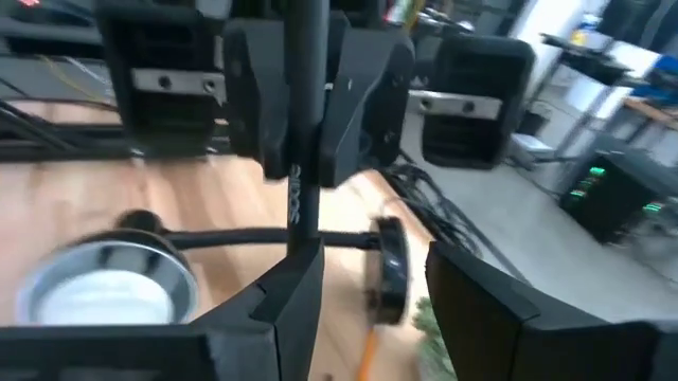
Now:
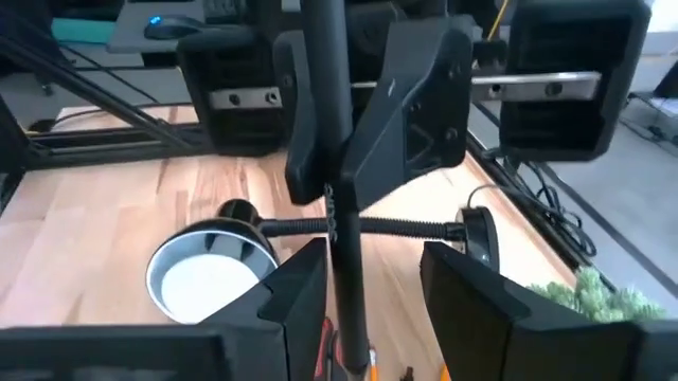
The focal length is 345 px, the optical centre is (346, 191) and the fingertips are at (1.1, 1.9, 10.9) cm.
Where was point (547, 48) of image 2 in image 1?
[464, 73]
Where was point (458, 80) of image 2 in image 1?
[399, 89]
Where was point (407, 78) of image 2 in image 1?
[362, 79]
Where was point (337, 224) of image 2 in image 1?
[300, 205]
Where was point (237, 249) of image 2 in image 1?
[141, 262]
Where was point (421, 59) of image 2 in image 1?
[373, 64]
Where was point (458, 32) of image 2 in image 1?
[403, 46]
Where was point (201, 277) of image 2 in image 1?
[95, 297]
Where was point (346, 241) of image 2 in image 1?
[305, 225]
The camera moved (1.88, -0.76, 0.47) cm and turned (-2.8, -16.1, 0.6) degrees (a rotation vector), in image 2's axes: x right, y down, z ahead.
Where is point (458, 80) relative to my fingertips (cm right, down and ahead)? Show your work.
In image 1: (399, 89)
Lens distortion: small
With the camera's turn undone = (399, 89) rotated by (2.8, 16.1, -0.6) degrees = (506, 59)
Disparity in x = 506 - 458 = 48 px
Pixels from centre = 506 - 346 = 160 px
Depth = (focal length · move right - pixels from centre · move ahead) / disparity = (345 · 1.88 - 160 · 0.47) / 48 = (648.6 - 75.2) / 48 = 573.4 / 48 = 11.9 cm
Right of the camera = (x - centre x) · depth / focal length = (458 - 346) · 11.9 / 345 = 3.9 cm
Down from the camera = (y - centre y) · depth / focal length = (80 - 191) · 11.9 / 345 = -3.8 cm
From the fingertips = (right, down, depth) - fingertips = (3.9, -3.8, 11.9) - (1.1, 1.9, 10.9) = (2.8, -5.7, 1.0) cm
Would the fingertips close on that exact spot? no
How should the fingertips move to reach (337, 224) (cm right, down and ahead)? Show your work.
In image 1: (300, 205)
Lens distortion: small
With the camera's turn undone = (300, 205) rotated by (2.8, 16.1, -0.6) degrees = (398, 188)
Disparity in x = 398 - 337 = 61 px
Pixels from centre = 398 - 346 = 52 px
Depth = (focal length · move right - pixels from centre · move ahead) / disparity = (345 · 1.88 - 52 · 0.47) / 61 = (648.6 - 24.44) / 61 = 624.16 / 61 = 10.2 cm
Right of the camera = (x - centre x) · depth / focal length = (337 - 346) · 10.2 / 345 = -0.3 cm
Down from the camera = (y - centre y) · depth / focal length = (224 - 191) · 10.2 / 345 = 1.0 cm
From the fingertips = (right, down, depth) - fingertips = (-0.3, 1.0, 10.2) - (1.1, 1.9, 10.9) = (-1.4, -0.9, -0.7) cm
Would the fingertips close on that exact spot? maybe
